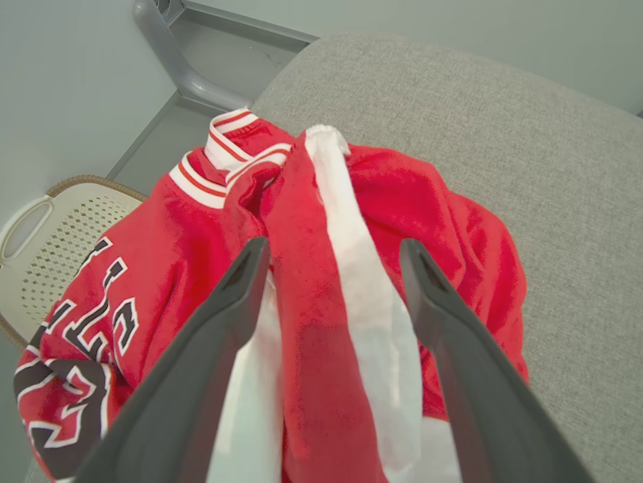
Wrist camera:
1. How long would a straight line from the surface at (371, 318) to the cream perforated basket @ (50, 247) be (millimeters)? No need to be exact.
Approximately 609 mm.
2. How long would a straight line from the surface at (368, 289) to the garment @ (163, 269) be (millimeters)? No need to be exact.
Approximately 119 mm.
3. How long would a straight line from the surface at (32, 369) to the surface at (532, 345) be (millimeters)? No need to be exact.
Approximately 274 mm.
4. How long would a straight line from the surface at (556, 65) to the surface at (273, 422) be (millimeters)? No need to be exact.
Approximately 654 mm.
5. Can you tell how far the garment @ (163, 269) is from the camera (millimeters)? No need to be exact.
175 mm, roughly.
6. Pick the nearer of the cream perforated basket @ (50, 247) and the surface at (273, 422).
Going with the surface at (273, 422).
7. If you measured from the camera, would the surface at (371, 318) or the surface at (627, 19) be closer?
The surface at (371, 318), I think.
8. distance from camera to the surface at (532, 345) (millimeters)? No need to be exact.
Approximately 187 mm.
